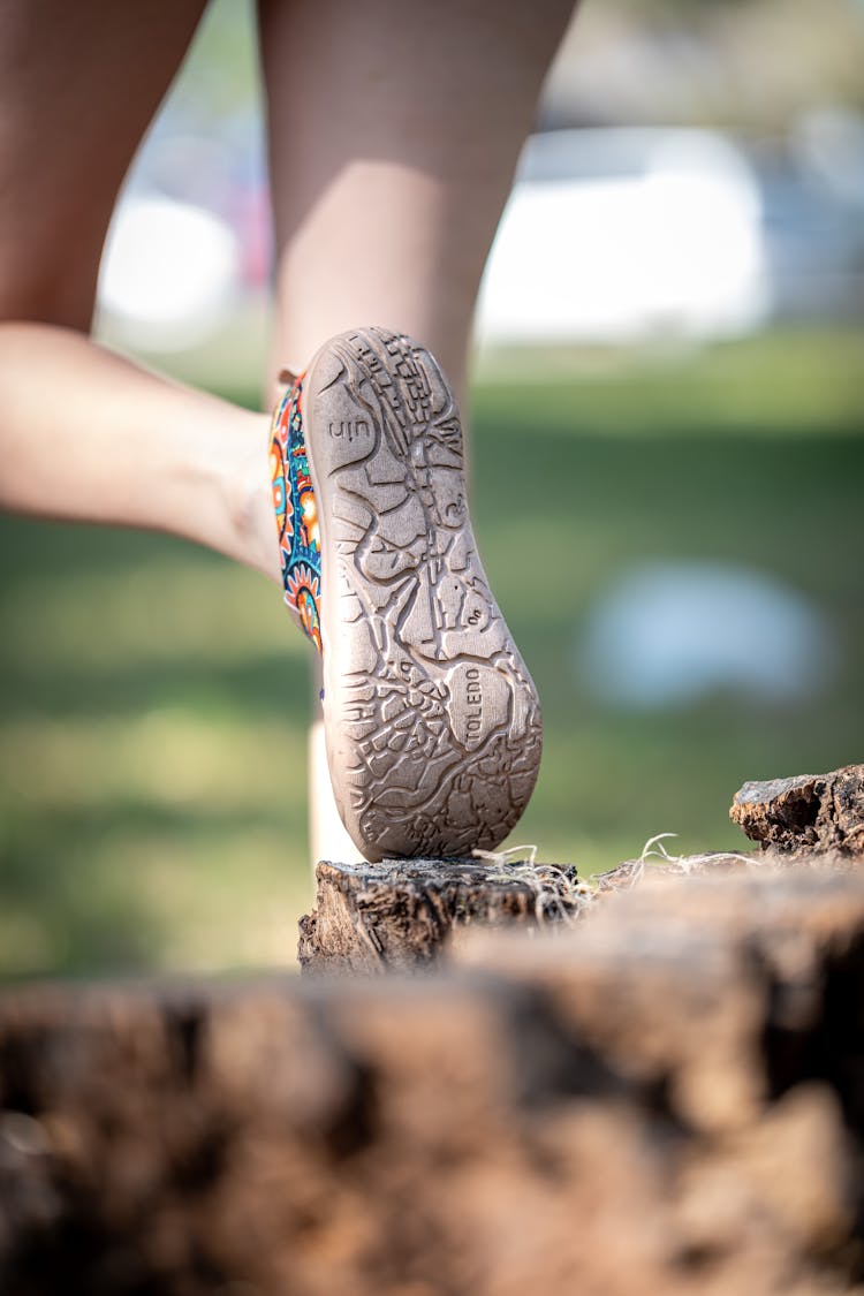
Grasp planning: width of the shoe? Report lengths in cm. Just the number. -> 8.7
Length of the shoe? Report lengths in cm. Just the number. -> 24.2
